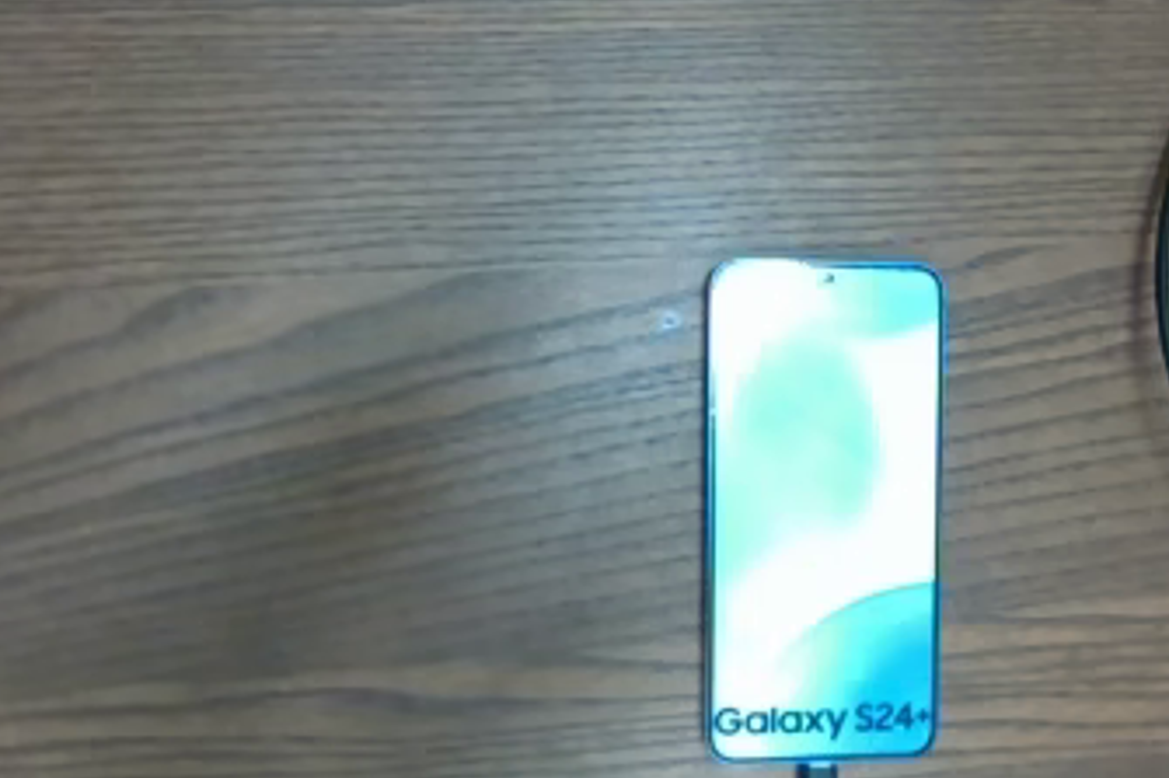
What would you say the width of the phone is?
Roughly 7 cm.
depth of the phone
Roughly 36 cm.
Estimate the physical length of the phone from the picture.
Roughly 16 cm.
